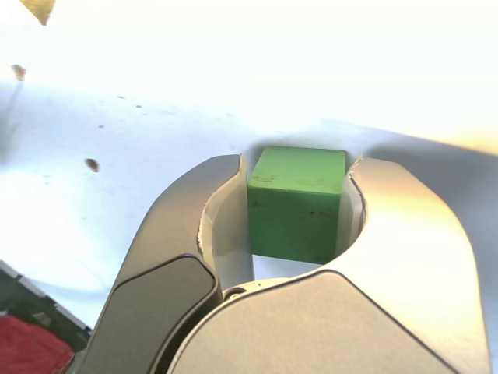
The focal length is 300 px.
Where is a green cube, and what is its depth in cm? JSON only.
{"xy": [294, 185], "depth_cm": 11.7}
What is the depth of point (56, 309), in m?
1.18
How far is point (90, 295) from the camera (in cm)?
31.1
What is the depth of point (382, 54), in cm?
12.1
